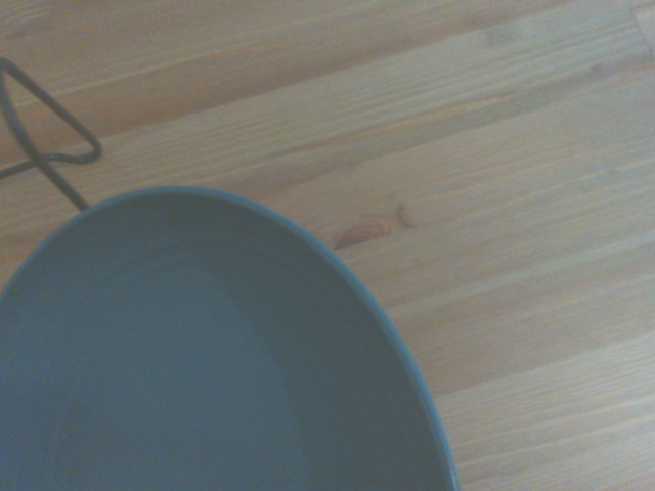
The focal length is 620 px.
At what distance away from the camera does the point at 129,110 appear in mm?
370

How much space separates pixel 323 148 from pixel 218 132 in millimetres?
63

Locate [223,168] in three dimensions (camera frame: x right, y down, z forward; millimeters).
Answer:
(-59, -49, 360)

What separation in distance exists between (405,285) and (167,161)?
0.16 metres

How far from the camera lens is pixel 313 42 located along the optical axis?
1.242 feet

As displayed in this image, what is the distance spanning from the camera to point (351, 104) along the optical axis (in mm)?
368

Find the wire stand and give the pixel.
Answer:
[46, 153]

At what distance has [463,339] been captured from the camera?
1.096 ft

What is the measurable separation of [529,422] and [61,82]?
0.33 m

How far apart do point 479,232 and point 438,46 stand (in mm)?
118

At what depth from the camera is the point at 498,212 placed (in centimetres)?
35.1

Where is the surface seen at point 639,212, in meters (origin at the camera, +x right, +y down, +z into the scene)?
(0.176, -0.023, 0.349)

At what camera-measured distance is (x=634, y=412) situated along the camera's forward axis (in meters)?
0.32

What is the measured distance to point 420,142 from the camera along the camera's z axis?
0.36m

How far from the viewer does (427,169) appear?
358 mm
